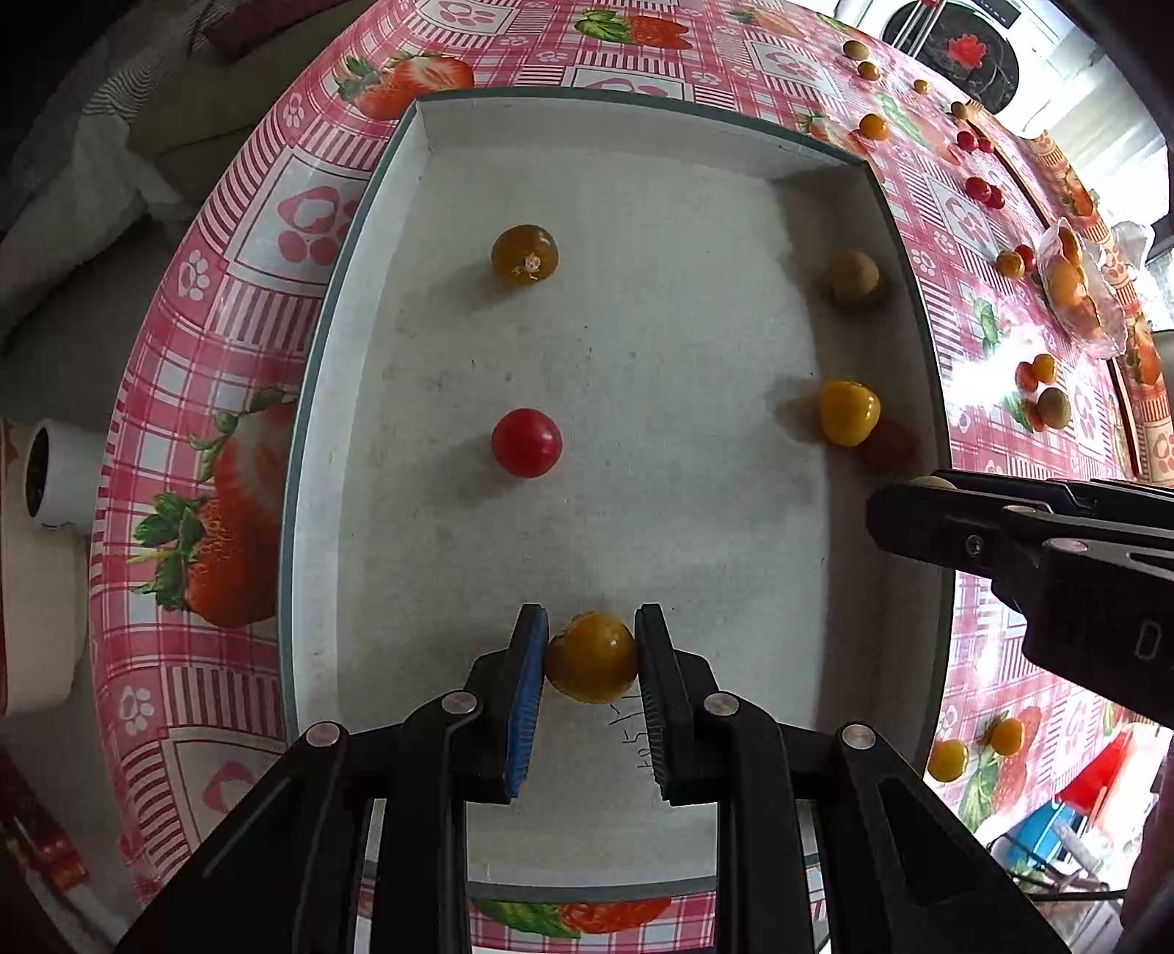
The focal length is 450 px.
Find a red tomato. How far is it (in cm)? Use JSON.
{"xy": [525, 443], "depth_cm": 12.6}
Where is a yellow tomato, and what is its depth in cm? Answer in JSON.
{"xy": [847, 412], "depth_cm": 13.6}
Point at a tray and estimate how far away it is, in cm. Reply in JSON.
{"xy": [351, 309], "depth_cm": 12.7}
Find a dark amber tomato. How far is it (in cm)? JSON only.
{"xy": [524, 254], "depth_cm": 13.2}
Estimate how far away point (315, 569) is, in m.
0.119
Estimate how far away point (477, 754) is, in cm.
6.9
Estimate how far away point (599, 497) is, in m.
0.143
